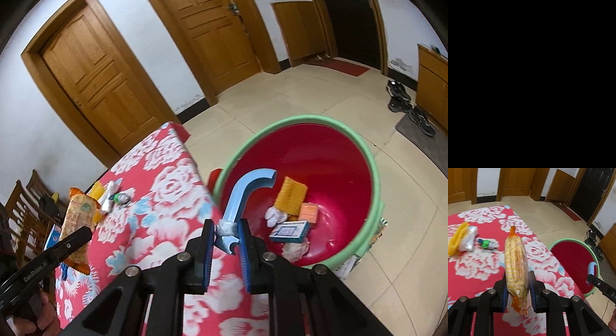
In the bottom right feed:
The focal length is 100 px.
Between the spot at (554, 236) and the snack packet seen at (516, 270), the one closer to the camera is the snack packet seen at (516, 270).
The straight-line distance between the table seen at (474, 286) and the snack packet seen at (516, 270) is 12.5 cm.
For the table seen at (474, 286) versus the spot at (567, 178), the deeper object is the spot at (567, 178).
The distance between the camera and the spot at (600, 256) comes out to 128.0 cm.
